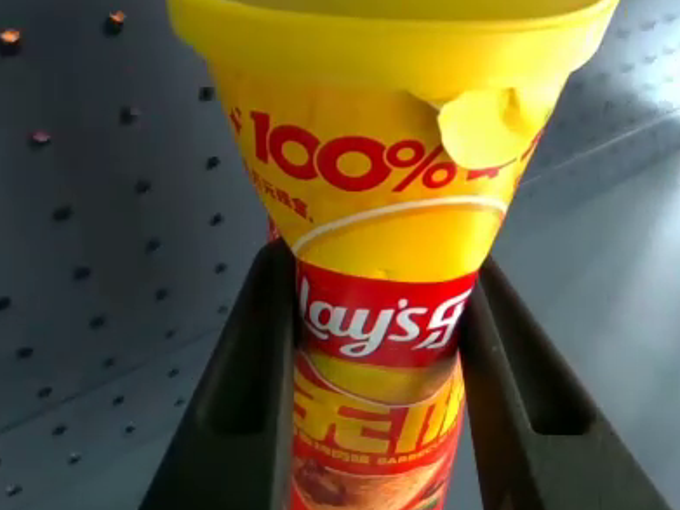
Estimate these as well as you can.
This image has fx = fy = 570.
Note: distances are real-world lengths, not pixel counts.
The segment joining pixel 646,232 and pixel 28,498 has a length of 42.4 centimetres.
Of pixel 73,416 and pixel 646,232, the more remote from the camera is pixel 646,232.
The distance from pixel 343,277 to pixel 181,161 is 13.9 centimetres.
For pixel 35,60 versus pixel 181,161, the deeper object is pixel 181,161.
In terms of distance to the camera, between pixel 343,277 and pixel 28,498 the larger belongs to pixel 28,498.
